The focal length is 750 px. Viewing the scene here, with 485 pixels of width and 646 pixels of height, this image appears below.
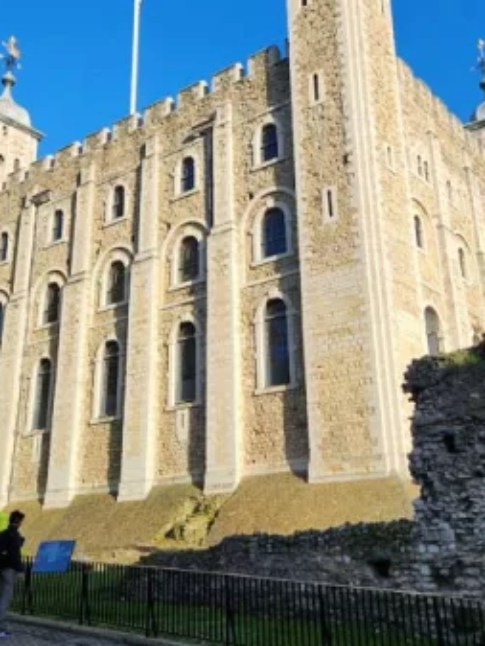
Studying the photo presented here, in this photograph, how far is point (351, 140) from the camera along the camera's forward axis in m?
22.1

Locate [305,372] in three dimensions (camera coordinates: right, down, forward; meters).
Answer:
(1.81, 1.40, 21.69)

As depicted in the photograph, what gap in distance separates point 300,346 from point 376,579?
10714 millimetres

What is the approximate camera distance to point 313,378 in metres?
21.3

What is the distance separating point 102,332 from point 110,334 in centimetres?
48

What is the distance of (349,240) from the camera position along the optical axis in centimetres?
2149

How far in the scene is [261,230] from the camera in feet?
80.9

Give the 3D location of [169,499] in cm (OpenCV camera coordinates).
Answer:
(-225, 537, 2350)

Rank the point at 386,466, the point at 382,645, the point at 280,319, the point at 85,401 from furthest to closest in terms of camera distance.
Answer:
1. the point at 85,401
2. the point at 280,319
3. the point at 386,466
4. the point at 382,645

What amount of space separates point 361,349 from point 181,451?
7485mm

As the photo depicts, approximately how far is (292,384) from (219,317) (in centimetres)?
352

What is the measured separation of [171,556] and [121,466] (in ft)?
30.4

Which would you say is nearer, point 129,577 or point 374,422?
point 129,577

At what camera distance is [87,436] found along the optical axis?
28.0m

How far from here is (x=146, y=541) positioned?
70.4 ft

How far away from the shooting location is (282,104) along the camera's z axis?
24991mm

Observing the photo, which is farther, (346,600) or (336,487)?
(336,487)

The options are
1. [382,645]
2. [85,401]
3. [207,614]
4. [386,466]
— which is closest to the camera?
[382,645]

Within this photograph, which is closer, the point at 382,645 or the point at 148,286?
the point at 382,645

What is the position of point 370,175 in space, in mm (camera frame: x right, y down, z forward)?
(3801, -4378, 21898)

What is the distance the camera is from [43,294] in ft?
105

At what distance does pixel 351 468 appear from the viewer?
19963 mm

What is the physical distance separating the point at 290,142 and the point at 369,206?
4453 mm
